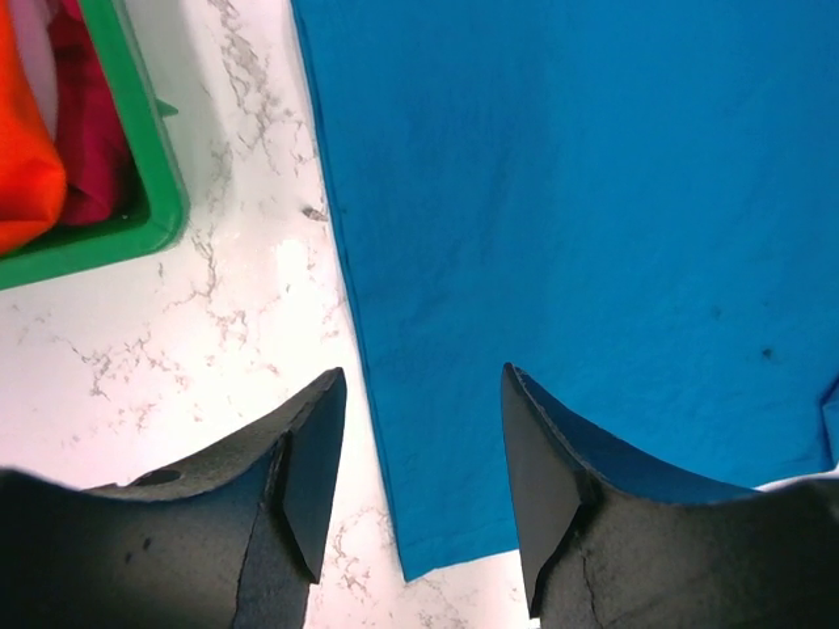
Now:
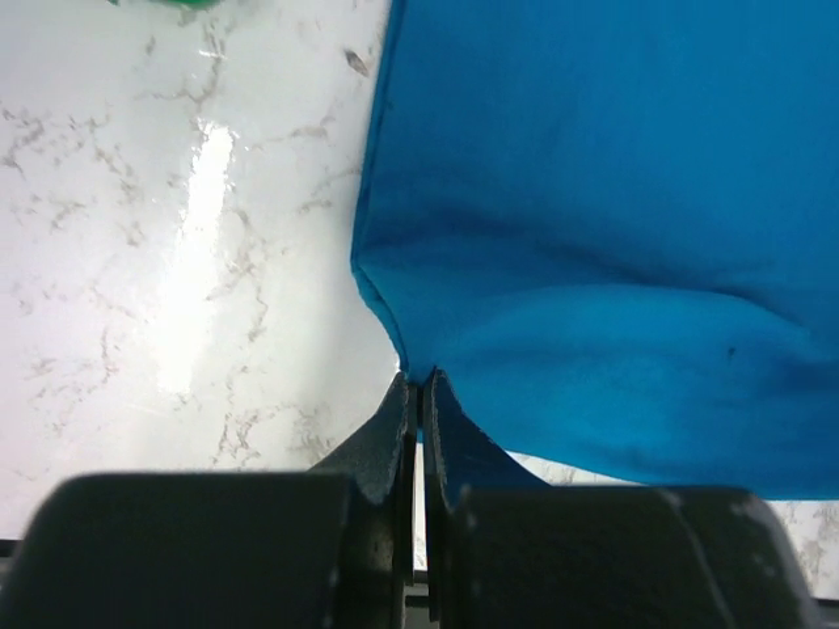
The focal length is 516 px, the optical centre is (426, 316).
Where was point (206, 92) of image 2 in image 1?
[210, 285]
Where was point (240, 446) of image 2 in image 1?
[339, 556]
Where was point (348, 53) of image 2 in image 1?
[305, 210]
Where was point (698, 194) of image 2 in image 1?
[675, 189]
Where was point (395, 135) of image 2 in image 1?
[368, 256]
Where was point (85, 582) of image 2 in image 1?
on the gripper
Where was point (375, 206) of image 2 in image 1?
[374, 320]
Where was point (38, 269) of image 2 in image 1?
[139, 463]
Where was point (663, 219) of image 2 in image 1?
[649, 226]
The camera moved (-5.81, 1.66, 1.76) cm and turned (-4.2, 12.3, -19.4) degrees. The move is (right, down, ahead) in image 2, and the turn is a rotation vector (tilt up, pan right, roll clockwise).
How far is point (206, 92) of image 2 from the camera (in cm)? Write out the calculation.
Match in image 1: (210, 285)
Lens distortion: small
Corrected for the turn = (210, 285) rotated by (4.2, -12.3, 19.4) degrees = (97, 141)
Parallax in x = 97 - 206 = -109 px
Pixels from centre = 97 - 426 = -329 px
Depth = (focal length * move right - pixels from centre * move ahead) / parallax = (516 * (-5.81) - (-329) * 1.76) / (-109) = (-2997.96 - (-579.04)) / (-109) = -2418.92 / (-109) = 22.2 cm
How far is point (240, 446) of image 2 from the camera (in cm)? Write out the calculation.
Match in image 1: (339, 556)
Lens distortion: small
Corrected for the turn = (339, 556) rotated by (4.2, -12.3, 19.4) degrees = (151, 465)
Parallax in x = 151 - 240 = -89 px
Pixels from centre = 151 - 426 = -275 px
Depth = (focal length * move right - pixels from centre * move ahead) / parallax = (516 * (-5.81) - (-275) * 1.76) / (-89) = (-2997.96 - (-484)) / (-89) = -2513.96 / (-89) = 28.2 cm
